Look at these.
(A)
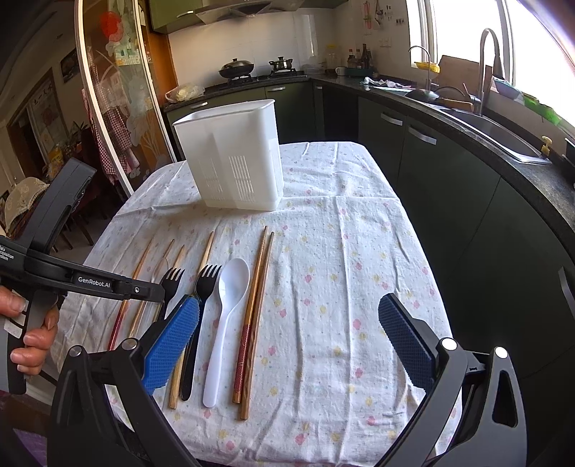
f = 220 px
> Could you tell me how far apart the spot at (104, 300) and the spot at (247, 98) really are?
1.810 m
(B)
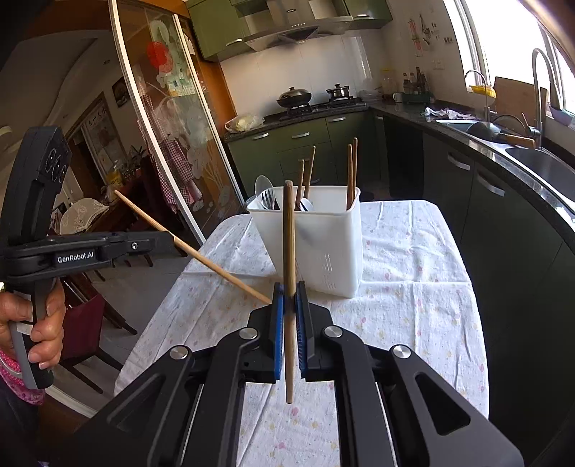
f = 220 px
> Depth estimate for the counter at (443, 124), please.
0.690 m
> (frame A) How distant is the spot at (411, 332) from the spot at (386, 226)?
0.237 m
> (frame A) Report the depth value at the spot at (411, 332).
0.073 m
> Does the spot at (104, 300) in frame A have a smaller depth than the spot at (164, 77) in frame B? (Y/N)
Y
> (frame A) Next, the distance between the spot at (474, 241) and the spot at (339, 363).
0.508 m
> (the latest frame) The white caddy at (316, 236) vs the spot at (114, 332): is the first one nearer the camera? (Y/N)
Y
